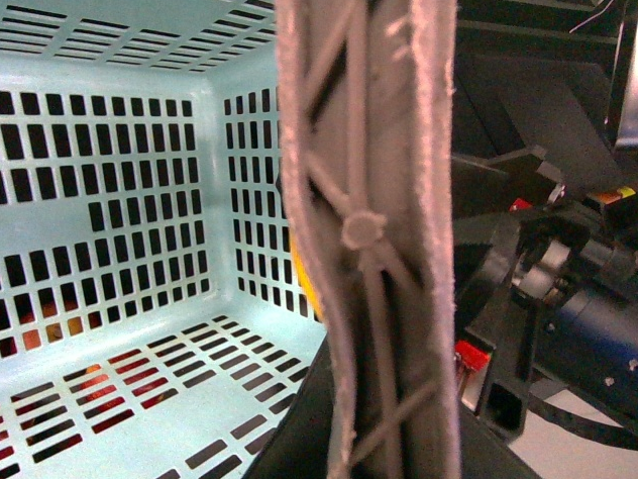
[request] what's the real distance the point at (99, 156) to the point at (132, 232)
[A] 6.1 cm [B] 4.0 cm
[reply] A
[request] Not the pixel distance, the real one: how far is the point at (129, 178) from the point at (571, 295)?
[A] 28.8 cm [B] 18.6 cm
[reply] A
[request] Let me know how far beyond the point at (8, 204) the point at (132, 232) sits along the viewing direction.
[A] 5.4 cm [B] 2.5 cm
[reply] A
